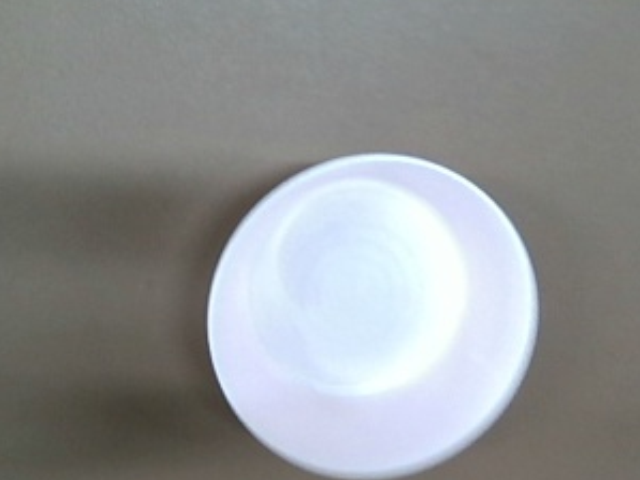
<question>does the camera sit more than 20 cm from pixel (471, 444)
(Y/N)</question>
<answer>Y.</answer>
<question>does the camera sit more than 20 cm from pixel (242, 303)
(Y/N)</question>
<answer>Y.</answer>
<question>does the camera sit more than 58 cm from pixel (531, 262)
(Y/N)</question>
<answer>N.</answer>
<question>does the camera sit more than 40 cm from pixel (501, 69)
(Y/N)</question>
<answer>N.</answer>
